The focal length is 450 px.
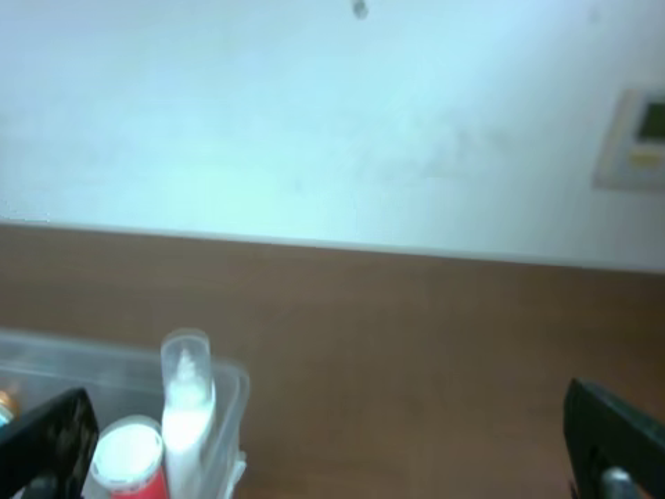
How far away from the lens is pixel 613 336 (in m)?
0.539

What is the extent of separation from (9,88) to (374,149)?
0.522 m

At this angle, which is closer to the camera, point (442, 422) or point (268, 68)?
point (442, 422)

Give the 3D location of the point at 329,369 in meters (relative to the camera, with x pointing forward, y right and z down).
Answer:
(0.462, -0.004, 0.123)

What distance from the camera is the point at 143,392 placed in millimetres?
343

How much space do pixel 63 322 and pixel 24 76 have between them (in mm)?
359

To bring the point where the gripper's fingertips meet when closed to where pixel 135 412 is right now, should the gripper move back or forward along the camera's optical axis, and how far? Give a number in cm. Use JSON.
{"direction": "forward", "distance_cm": 25.9}

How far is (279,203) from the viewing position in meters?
0.672

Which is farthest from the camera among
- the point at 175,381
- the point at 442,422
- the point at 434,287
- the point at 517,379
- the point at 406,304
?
the point at 434,287

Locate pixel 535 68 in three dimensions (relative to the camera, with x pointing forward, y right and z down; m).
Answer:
(0.554, 0.246, -0.220)

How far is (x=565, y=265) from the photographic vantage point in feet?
2.215

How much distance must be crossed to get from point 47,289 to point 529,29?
0.665 meters

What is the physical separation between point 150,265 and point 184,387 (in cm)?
39.3

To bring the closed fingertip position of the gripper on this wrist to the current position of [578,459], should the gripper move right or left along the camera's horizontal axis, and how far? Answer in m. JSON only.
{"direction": "right", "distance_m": 0.050}

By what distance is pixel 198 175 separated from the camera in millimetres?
657

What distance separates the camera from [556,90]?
0.565 metres

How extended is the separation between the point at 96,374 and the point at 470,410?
1.083 ft

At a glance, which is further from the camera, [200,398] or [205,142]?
[205,142]

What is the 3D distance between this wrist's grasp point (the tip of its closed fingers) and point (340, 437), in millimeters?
323

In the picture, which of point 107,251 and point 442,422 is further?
point 107,251

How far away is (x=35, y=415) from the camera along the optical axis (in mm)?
73

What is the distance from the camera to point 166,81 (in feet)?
1.936

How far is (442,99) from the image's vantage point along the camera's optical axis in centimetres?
58.1

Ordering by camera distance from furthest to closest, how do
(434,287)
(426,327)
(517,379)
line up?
(434,287) > (426,327) > (517,379)

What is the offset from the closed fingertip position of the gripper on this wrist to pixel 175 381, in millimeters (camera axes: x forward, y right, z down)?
(164, -87, 43)

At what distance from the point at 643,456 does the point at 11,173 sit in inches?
32.74

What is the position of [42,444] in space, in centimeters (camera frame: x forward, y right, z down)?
(7.2, -4.8, 3.2)
